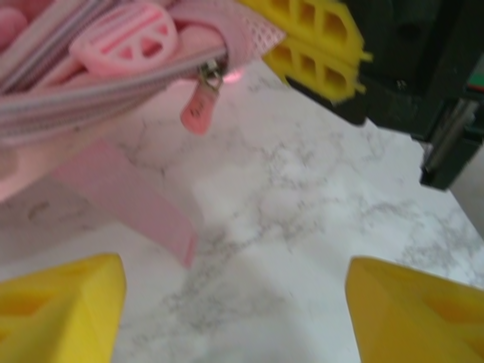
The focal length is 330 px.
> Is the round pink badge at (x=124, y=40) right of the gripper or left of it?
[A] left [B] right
[A]
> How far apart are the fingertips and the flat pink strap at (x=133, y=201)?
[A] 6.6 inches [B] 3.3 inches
[A]
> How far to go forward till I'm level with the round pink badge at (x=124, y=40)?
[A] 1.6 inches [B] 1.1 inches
[A]
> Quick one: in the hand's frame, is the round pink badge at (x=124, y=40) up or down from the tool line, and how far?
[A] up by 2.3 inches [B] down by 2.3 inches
[A]
